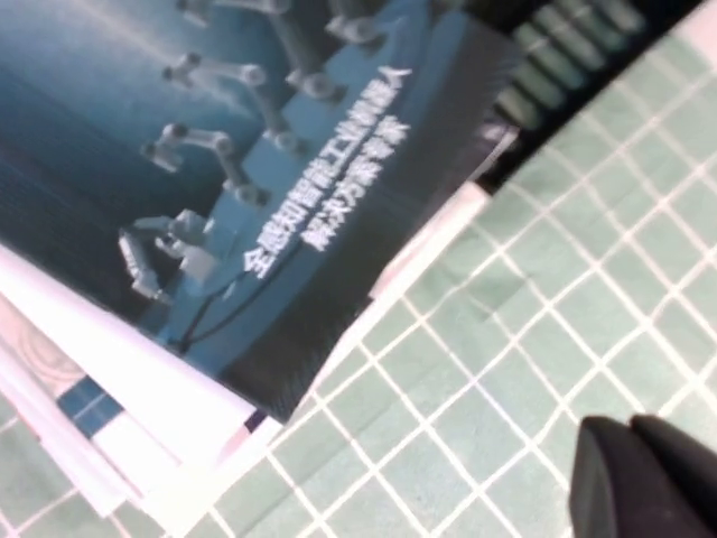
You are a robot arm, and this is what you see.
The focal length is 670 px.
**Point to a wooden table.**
no wooden table in this image

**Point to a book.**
column 225, row 145

